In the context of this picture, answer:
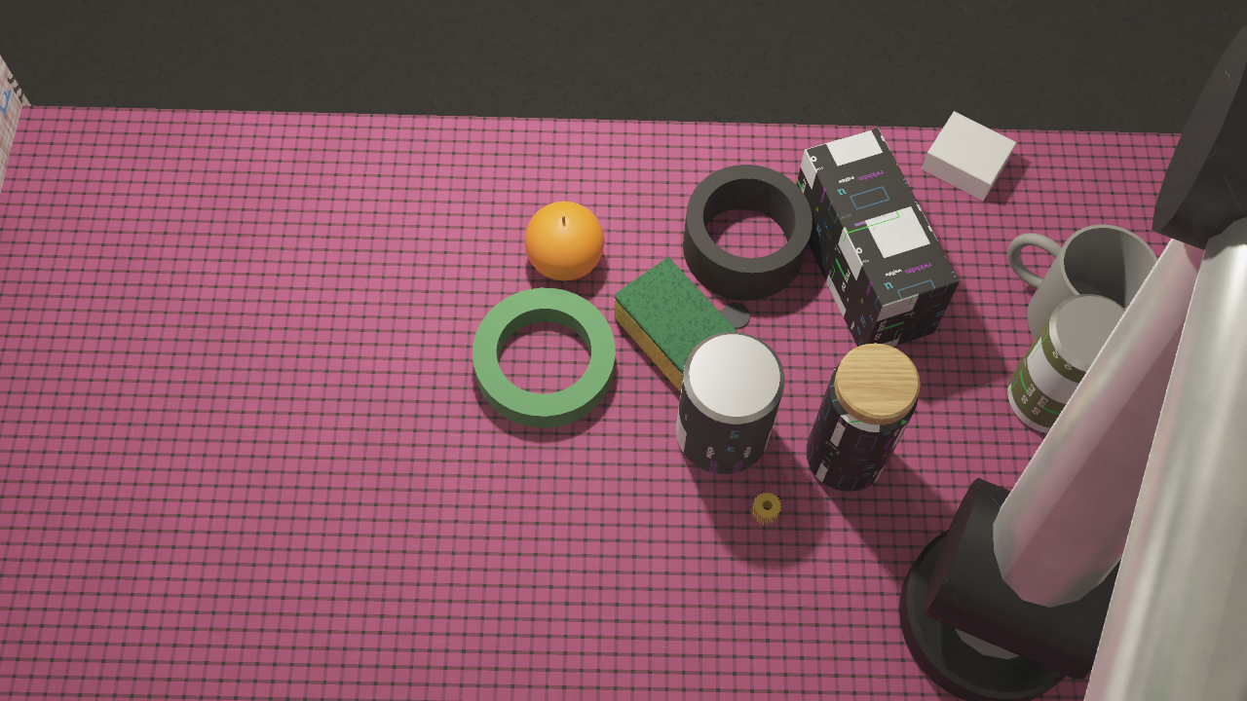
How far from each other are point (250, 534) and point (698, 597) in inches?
13.57

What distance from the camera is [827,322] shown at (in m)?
1.15

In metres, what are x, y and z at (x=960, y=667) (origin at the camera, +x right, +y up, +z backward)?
(0.241, -0.227, -0.996)

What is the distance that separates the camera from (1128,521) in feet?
2.66

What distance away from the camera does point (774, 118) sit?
6.959 feet

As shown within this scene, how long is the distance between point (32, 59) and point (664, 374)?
1462 millimetres

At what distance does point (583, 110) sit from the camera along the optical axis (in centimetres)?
212.0

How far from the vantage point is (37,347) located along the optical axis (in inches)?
44.49

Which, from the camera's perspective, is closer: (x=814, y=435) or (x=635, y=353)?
(x=814, y=435)

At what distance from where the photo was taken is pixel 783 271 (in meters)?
1.13

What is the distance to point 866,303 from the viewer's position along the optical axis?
3.580 feet

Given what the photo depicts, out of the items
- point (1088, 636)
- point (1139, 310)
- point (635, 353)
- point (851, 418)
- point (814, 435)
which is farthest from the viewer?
point (635, 353)

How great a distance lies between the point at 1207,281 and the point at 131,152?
92.4 centimetres

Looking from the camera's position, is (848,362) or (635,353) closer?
(848,362)

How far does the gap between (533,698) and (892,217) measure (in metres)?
0.46

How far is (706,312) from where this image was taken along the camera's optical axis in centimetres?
111.1

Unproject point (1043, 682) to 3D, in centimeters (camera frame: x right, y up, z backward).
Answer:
(30.0, -23.7, -99.2)
